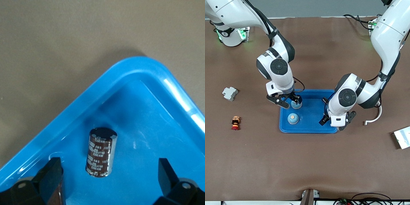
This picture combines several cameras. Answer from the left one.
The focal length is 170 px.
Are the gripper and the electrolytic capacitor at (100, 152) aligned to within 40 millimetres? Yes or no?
yes
